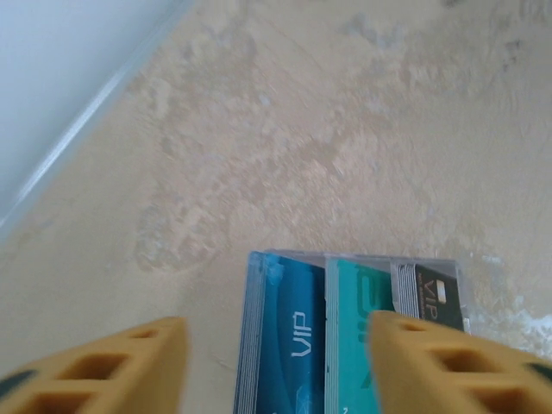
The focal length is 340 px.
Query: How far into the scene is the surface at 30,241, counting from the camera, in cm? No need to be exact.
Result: The surface at 30,241 sits about 30 cm away.
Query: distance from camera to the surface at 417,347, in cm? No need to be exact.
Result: Maybe 7 cm.
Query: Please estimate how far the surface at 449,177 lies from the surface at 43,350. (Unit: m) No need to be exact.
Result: The distance is about 0.33 m.
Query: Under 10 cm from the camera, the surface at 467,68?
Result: Nope.
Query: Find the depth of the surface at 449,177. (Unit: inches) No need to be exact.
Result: Its depth is about 9 in.
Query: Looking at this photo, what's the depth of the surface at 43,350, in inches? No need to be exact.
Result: 10 in.
